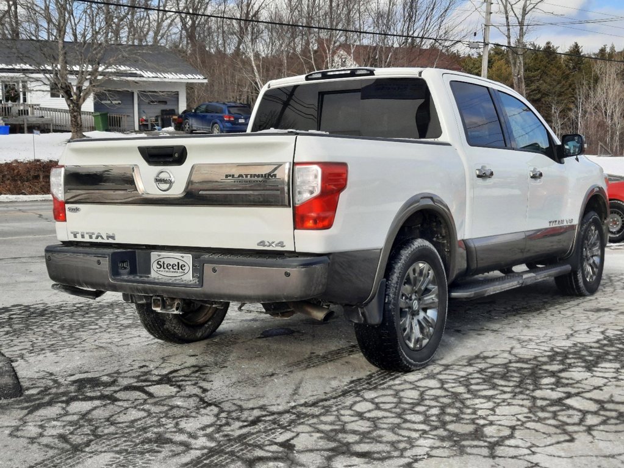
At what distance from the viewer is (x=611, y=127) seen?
62312 mm

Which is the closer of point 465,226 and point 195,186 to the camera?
point 195,186

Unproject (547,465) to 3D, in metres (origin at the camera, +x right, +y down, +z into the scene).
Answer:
(1.05, 1.04, 3.43)

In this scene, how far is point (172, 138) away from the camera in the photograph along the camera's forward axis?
4504 millimetres

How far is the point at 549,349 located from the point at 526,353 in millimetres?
209

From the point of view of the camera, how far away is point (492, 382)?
4.63 metres

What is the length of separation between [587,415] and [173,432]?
7.09ft

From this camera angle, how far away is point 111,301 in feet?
23.9

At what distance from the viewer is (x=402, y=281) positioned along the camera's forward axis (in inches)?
183

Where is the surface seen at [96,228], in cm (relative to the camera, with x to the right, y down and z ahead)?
(-135, -4, 482)

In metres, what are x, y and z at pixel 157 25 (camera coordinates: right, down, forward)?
(-7.35, -9.92, 36.50)

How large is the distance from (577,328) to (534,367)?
1.32 meters

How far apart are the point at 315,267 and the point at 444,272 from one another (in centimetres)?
135

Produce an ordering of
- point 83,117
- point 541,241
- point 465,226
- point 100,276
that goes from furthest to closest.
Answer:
point 83,117 → point 541,241 → point 465,226 → point 100,276

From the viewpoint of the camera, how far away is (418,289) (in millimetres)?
4910

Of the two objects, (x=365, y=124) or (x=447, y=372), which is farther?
(x=365, y=124)

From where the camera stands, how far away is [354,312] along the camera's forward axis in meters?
4.46

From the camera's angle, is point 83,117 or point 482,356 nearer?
point 482,356

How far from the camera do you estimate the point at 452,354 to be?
5305 mm

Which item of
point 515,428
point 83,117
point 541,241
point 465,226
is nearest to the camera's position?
point 515,428

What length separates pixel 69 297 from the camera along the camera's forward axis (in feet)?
24.3

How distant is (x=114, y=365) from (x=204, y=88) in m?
48.8

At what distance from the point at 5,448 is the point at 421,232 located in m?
2.92
